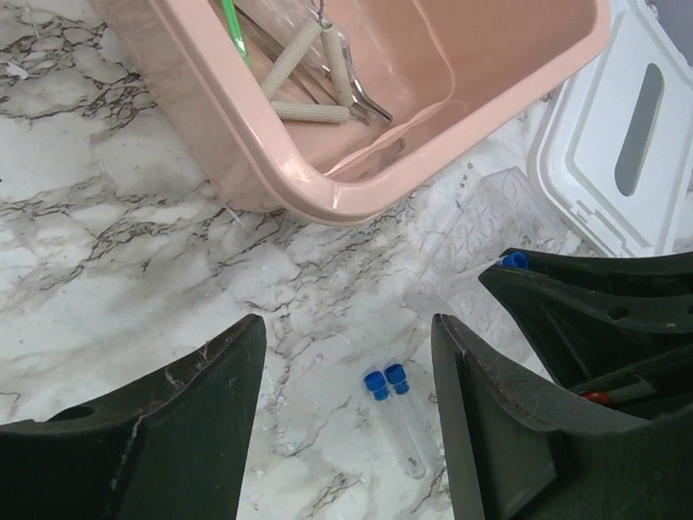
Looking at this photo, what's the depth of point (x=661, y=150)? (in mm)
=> Approximately 482 mm.
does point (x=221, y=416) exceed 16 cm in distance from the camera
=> No.
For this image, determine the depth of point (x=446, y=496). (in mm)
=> It's 341 mm away.
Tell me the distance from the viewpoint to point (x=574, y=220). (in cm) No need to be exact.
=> Around 42 cm.
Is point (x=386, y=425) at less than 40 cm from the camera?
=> Yes.
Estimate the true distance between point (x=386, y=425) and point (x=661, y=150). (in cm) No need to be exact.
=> It's about 42 cm.
